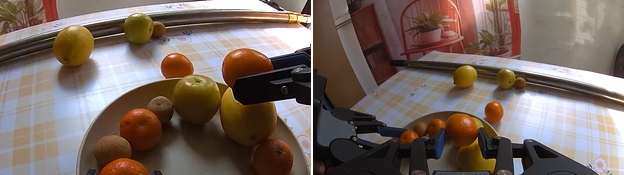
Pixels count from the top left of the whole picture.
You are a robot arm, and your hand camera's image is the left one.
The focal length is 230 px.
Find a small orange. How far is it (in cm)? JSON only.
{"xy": [177, 66], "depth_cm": 25.4}
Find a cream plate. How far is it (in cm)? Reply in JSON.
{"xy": [204, 168], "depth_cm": 18.7}
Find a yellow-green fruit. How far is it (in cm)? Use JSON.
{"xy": [196, 98], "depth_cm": 19.5}
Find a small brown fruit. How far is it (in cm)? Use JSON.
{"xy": [159, 29], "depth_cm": 34.5}
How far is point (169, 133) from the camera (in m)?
0.21
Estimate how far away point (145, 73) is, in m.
0.29
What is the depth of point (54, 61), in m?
0.33
